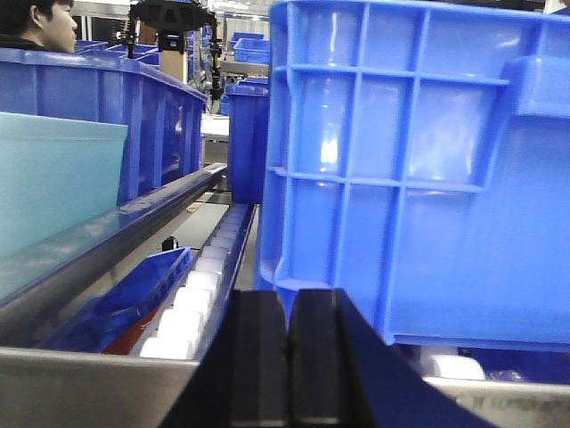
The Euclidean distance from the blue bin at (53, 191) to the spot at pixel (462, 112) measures 12.0 inches.
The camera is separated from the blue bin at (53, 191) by 13.9 inches.
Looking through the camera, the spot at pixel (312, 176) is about 8.5 inches away.
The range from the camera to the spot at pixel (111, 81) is 18.7 inches.
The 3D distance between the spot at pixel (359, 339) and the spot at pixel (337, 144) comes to 5.4 inches.
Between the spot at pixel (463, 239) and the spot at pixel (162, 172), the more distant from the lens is the spot at pixel (162, 172).
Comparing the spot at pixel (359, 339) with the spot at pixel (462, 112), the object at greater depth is the spot at pixel (462, 112).
